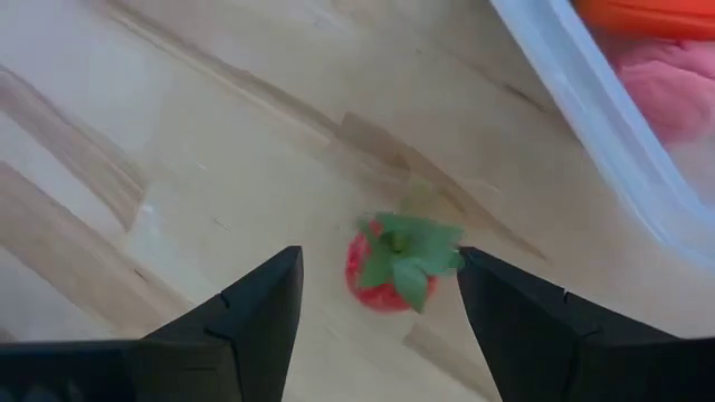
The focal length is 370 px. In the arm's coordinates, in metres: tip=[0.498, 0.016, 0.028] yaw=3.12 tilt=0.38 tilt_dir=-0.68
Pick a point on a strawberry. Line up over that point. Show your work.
Strawberry: at (393, 266)
Spot straight below the gripper: (404, 246)
Error right in the picture: about -0.003 m
Error up in the picture: about -0.007 m
Picture right, in the arm's axes = (cos(yaw), sin(yaw)) = (cos(3.12), sin(3.12)) = (-1.000, 0.022)
Picture up, in the arm's axes = (-sin(yaw), cos(yaw)) = (-0.022, -1.000)
Move = error right * picture right + error up * picture up = -0.003 * (-1.000, 0.022) + (-0.007) * (-0.022, -1.000) = (0.003, 0.007) m
New position = tip + move = (0.498, 0.016) + (0.003, 0.007) = (0.501, 0.023) m
Length of the move = sqrt(0.003^2 + 0.007^2) = 0.008 m
Lined up before the move (within 0.02 m)? 0.008 < 0.02, so yes
